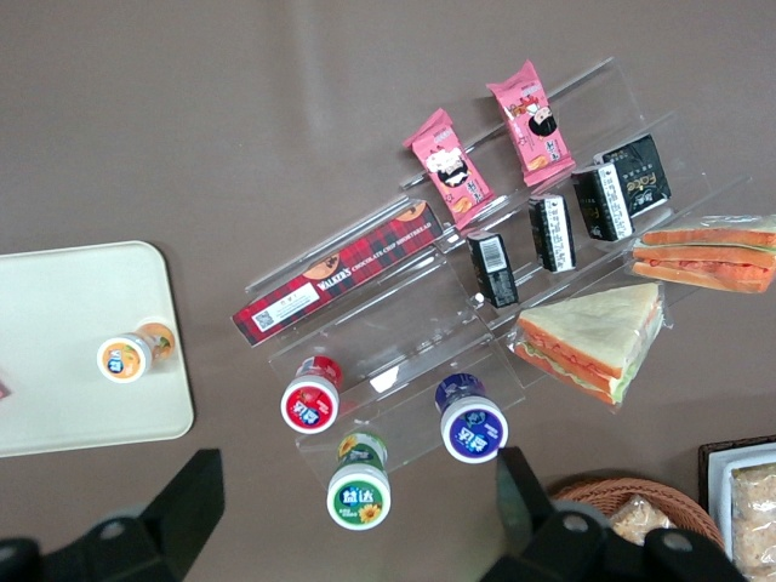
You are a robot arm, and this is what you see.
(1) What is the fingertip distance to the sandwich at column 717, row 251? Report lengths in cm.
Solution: 36.3 cm.
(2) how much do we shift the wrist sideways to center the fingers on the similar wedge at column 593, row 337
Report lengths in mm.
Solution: Right 173 mm.
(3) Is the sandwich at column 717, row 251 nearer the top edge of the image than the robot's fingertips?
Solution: Yes.
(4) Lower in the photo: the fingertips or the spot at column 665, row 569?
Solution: The spot at column 665, row 569.
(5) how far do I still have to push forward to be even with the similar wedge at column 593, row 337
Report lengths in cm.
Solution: 23.0 cm.
